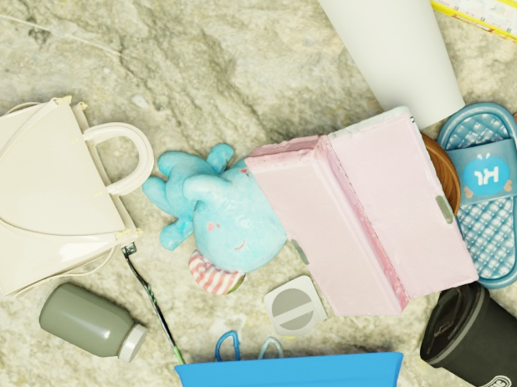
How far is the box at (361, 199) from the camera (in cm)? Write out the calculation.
Opposite edges: (327, 134), (400, 314)
Actual size: about 19.9 cm
Apparent size = sqrt((400 - 327)^2 + (314 - 134)^2) = 194 px
Focal length: about 770 px
Depth = focal length * actual size / apparent size = 770 * 19.9 / 194 = 79.0 cm
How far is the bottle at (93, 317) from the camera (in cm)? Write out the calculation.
Opposite edges: (46, 299), (141, 346)
Actual size: about 11.8 cm
Apparent size = sqrt((141 - 46)^2 + (346 - 299)^2) = 106 px
Depth = focal length * actual size / apparent size = 770 * 11.8 / 106 = 85.7 cm
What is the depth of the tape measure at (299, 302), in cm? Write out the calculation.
Opposite edges: (283, 284), (307, 333)
Actual size: about 6.4 cm
Apparent size = sqrt((307 - 283)^2 + (333 - 284)^2) = 55 px
Depth = focal length * actual size / apparent size = 770 * 6.4 / 55 = 89.6 cm
